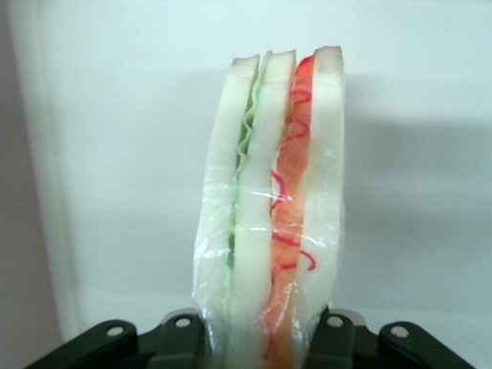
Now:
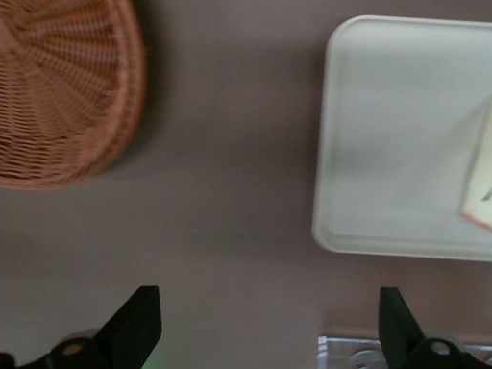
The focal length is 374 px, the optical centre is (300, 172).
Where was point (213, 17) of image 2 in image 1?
out of view
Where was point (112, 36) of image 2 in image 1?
out of view
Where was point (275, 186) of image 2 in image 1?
out of view
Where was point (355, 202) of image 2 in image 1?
[123, 289]
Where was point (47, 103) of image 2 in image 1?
out of view
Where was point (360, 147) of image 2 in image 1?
[112, 195]
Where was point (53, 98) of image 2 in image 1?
out of view
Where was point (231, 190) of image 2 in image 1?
out of view
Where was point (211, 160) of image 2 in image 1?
out of view
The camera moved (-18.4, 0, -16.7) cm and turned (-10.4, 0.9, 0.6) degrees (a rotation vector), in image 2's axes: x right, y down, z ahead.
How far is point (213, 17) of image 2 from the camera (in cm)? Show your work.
In image 1: out of view, so can't triangulate
Depth ~ 34.4 cm
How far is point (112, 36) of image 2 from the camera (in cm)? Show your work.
In image 1: out of view, so can't triangulate
Depth ~ 34.5 cm
